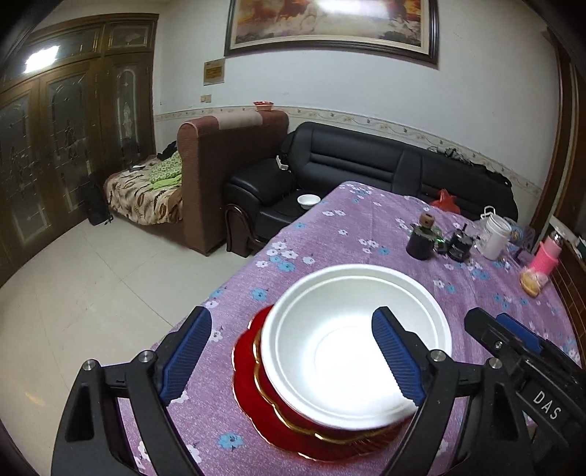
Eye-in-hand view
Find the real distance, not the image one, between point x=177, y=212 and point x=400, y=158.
1.56 m

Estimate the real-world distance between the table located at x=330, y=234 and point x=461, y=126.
1.65 m

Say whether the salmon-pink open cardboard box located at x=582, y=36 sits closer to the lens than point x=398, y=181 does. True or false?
This image doesn't seem to have a salmon-pink open cardboard box in it.

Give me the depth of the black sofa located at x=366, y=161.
1.43 m

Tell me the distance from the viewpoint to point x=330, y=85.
1.47 m

